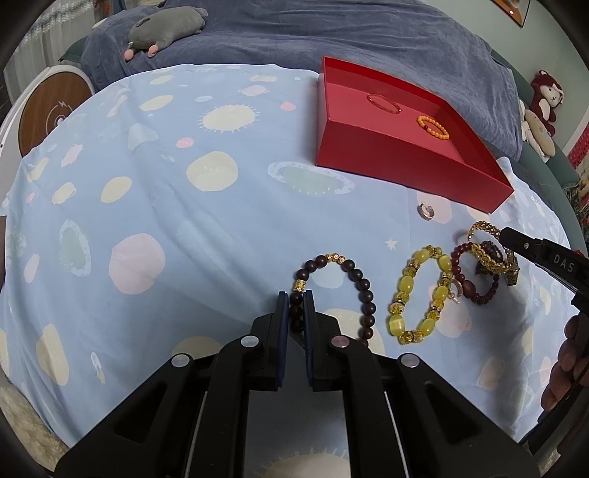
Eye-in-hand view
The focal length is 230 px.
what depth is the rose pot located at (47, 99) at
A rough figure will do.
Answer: There isn't a rose pot in this view.
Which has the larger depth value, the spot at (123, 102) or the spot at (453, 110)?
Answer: The spot at (453, 110), by depth.
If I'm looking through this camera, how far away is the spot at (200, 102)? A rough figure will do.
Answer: 9 inches.
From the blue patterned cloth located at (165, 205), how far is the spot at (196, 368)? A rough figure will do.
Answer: roughly 5 inches
